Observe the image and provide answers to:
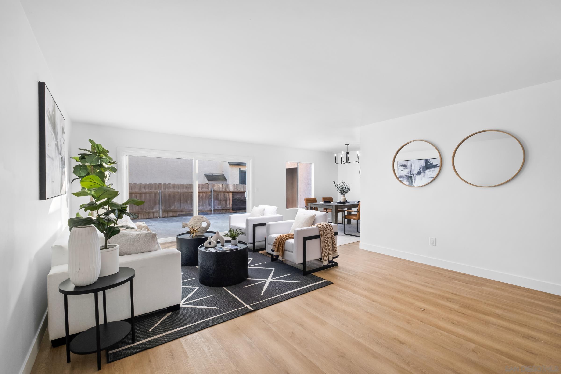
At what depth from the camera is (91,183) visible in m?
2.02

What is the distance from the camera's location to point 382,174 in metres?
4.69

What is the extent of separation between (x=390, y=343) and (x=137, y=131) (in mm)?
5567

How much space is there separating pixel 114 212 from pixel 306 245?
94.2 inches

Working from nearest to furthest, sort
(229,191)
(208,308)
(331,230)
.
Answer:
(208,308)
(331,230)
(229,191)

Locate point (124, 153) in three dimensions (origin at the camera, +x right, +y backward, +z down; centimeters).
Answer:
(-315, -521, -68)

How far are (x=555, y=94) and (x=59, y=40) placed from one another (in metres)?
5.00

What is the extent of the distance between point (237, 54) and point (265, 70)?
39 cm

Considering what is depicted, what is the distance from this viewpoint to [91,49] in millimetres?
2225

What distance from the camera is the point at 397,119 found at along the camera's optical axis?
14.6ft

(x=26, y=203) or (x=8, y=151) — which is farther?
(x=26, y=203)

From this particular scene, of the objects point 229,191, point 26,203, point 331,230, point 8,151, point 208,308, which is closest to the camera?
point 8,151

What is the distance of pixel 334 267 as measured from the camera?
3994 millimetres

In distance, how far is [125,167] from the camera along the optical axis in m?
5.25

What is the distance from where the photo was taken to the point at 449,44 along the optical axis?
217cm

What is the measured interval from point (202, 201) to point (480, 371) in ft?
18.3

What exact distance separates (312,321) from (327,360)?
535 mm

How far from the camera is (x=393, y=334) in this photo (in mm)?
2215

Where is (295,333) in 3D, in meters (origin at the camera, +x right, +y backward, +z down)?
(0.13, -2.23, 1.26)

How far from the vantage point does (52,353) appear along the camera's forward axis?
1.96 metres

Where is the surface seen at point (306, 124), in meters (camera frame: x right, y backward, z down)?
(0.49, -4.92, -1.19)

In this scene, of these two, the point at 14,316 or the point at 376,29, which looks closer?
the point at 14,316

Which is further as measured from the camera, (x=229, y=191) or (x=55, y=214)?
(x=229, y=191)
